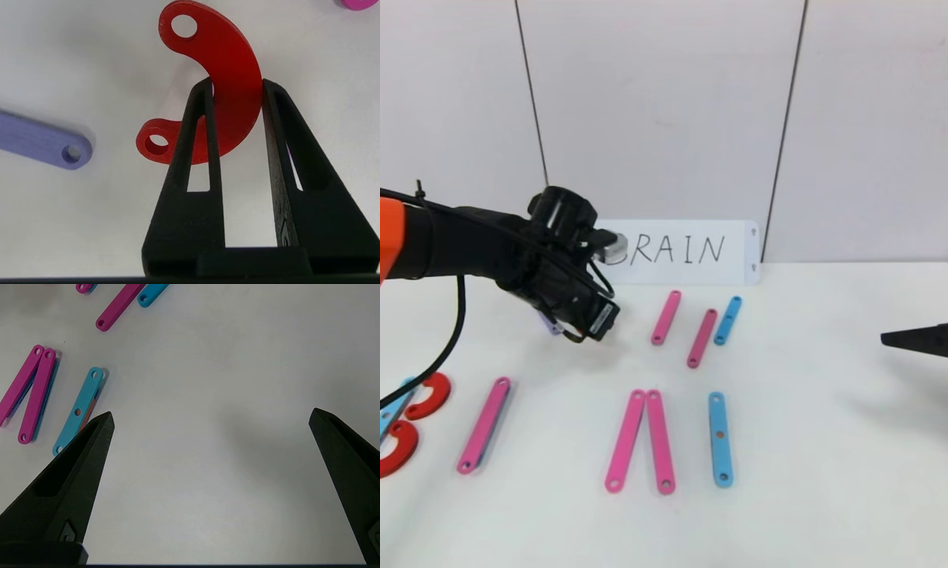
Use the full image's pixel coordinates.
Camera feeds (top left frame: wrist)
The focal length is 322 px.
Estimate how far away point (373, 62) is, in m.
0.16
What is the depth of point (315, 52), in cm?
16.1
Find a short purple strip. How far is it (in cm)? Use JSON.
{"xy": [6, 132], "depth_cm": 16.8}
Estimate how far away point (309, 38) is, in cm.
16.1
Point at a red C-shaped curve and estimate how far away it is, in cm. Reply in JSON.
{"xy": [218, 46], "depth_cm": 12.2}
